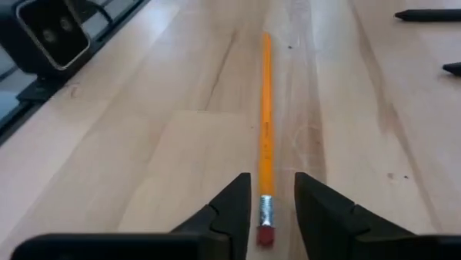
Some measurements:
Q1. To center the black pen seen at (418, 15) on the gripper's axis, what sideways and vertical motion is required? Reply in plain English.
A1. Roughly 15.3 centimetres right and 8.5 centimetres up.

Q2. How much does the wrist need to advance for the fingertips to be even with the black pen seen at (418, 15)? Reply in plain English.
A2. The black pen seen at (418, 15) is 16.8 centimetres ahead.

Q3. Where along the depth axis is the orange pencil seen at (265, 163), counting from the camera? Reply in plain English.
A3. I'd estimate 13.2 centimetres.

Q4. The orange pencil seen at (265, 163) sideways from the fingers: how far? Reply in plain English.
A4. Probably 0.1 centimetres left.

